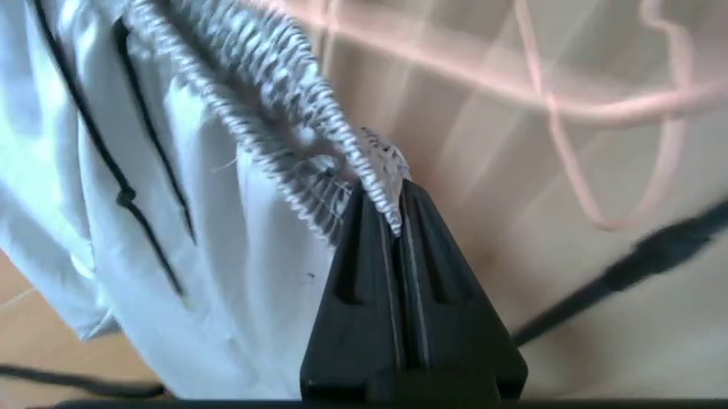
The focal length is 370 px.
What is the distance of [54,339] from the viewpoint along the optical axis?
850mm

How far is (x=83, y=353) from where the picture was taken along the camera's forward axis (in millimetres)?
843

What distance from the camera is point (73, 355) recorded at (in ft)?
2.749

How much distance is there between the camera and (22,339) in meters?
0.839

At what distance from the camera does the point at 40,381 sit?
79.9 centimetres
